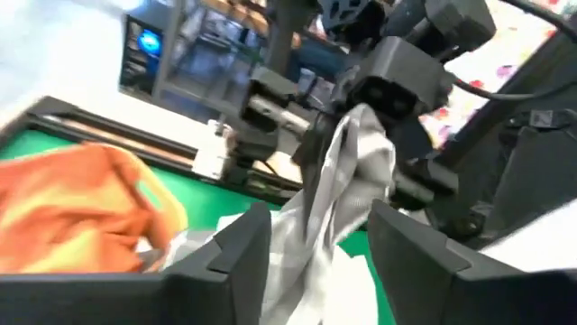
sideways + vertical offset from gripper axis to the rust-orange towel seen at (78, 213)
Left: 25.1cm / down: 10.7cm.
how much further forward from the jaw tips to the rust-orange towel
Approx. 19.1cm.
